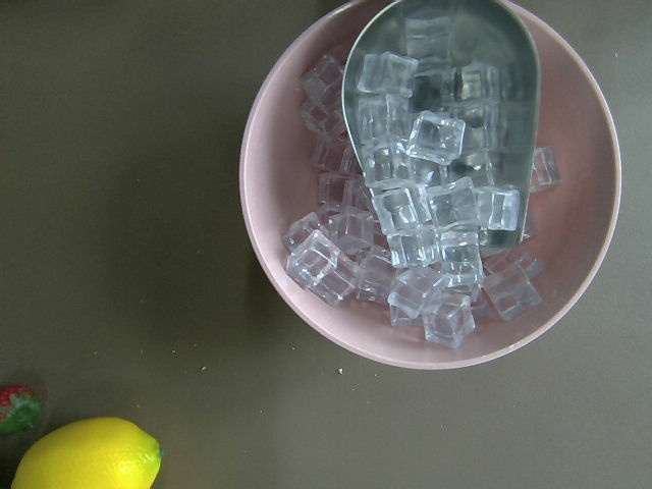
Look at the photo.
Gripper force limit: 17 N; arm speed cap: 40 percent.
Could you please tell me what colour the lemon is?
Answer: Bright yellow
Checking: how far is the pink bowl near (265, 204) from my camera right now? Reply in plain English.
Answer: I'd estimate 26.9 centimetres.
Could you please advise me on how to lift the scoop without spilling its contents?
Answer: Keep the scoop level and raise it slowly so the clear cubes don't slide off.
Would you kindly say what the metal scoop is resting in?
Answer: The bowl of clear cubes
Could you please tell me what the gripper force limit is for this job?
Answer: The gripper force limit is 17 N.
